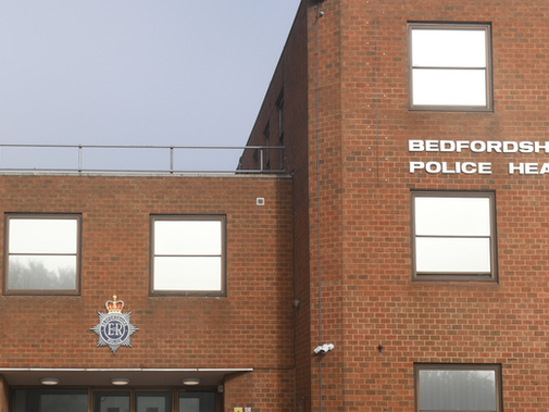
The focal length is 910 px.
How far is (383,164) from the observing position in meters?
16.6

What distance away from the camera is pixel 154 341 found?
682 inches

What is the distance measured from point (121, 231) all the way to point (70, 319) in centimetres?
199

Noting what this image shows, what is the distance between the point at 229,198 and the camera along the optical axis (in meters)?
18.1

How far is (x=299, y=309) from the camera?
17.4 m

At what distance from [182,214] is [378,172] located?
4007 millimetres

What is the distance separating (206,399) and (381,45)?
308 inches

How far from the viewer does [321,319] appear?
52.8 feet

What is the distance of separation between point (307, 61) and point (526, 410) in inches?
288

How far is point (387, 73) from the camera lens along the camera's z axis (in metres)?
16.8

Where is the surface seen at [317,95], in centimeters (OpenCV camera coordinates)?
(78, -201, 1679)

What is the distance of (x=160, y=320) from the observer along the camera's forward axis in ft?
57.2

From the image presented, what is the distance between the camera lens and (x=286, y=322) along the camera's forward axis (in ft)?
58.4

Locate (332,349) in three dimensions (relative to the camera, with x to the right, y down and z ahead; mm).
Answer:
(989, 2480, 15830)

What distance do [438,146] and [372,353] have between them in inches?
153

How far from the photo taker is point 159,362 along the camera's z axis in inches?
680

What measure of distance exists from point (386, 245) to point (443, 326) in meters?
1.71

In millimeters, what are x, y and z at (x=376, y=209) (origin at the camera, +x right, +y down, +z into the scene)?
(1793, 63, 16386)
